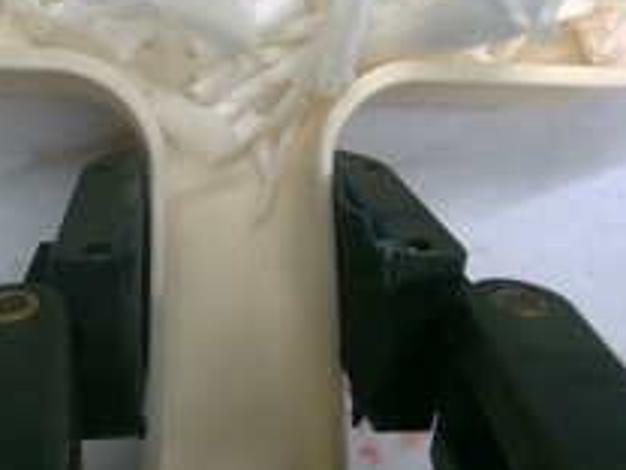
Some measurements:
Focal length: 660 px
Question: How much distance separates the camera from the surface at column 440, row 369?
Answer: Roughly 3.1 inches

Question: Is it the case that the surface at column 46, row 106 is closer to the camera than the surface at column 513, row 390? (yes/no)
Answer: No

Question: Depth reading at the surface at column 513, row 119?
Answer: Roughly 5.1 inches

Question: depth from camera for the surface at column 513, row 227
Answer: Roughly 5.1 inches

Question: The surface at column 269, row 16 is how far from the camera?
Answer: Roughly 3.7 inches

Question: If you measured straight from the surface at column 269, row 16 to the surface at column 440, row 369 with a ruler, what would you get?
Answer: Roughly 2.1 inches

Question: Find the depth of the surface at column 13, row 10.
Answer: Roughly 3.6 inches

